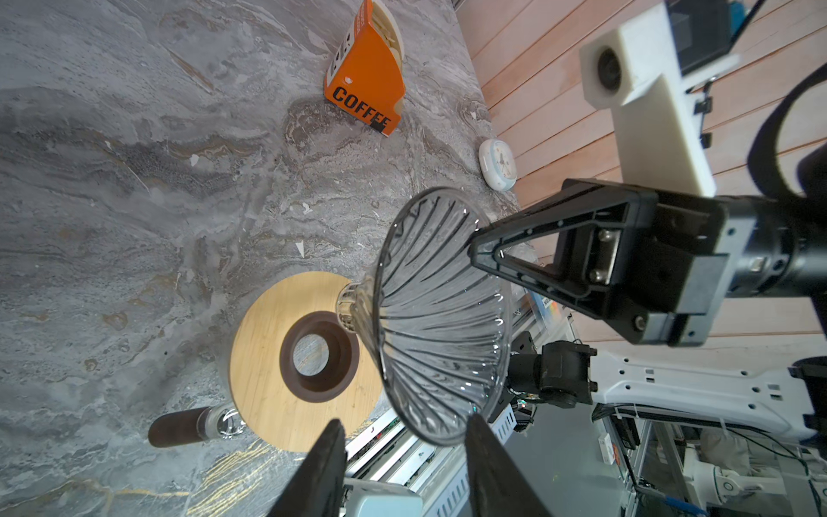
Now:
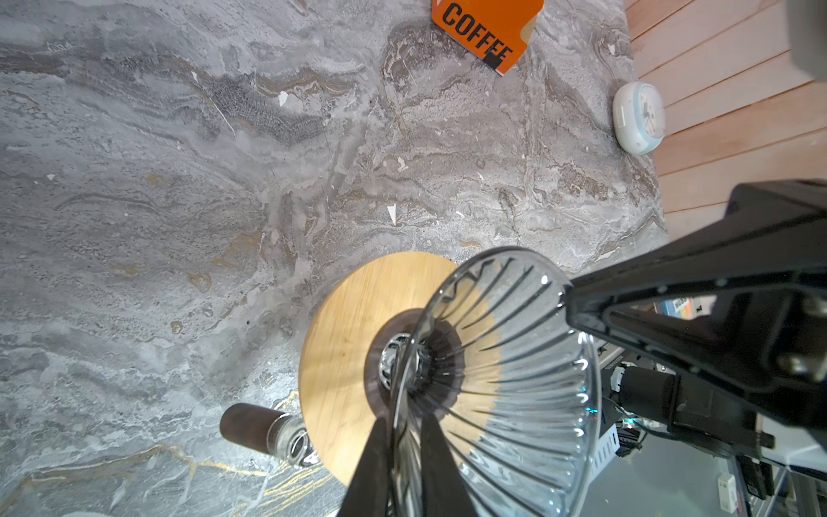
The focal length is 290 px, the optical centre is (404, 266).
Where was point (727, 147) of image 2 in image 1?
[559, 184]
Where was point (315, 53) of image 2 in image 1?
[222, 123]
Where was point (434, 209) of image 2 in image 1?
[338, 242]
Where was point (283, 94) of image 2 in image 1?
[194, 157]
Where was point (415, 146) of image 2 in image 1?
[317, 193]
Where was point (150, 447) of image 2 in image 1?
[62, 484]
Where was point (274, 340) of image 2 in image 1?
[193, 366]
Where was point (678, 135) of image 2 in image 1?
[530, 176]
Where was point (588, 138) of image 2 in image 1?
[462, 180]
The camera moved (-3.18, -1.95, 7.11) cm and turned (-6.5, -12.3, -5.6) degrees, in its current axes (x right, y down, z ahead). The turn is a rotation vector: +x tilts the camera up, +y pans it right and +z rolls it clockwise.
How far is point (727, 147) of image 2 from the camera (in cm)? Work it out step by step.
Match in image 1: (559, 184)
Lens distortion: small
Without the rotation = (559, 184) rotated by (6.5, 12.3, 5.6) degrees = (671, 152)
Shift in x = 671 - 727 = -56 px
Pixels from centre = 671 - 404 = 267 px
Depth = (focal length * move right - pixels from centre * move ahead) / shift = (290 * (-3.18) - 267 * 7.11) / (-56) = (-922.2 - 1898.37) / (-56) = -2820.57 / (-56) = 50.4 cm
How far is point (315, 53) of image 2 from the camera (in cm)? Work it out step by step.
Match in image 1: (222, 123)
Lens distortion: small, but non-square pixels can throw off triangulation
Estimated depth: about 26.4 cm
